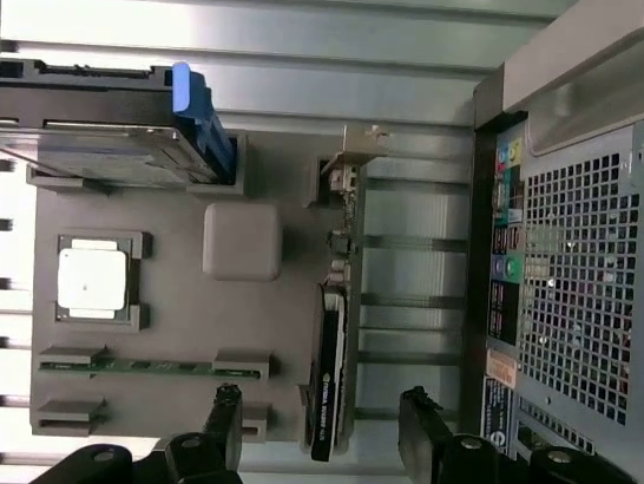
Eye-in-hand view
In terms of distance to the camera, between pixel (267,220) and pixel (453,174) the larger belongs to pixel (453,174).
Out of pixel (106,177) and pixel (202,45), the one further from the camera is pixel (202,45).
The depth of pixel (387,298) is 32.4 centimeters.
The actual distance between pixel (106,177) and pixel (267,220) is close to 14.2 centimeters.
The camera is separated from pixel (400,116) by 32.5 centimeters.
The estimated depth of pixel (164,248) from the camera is 30.5 centimeters.
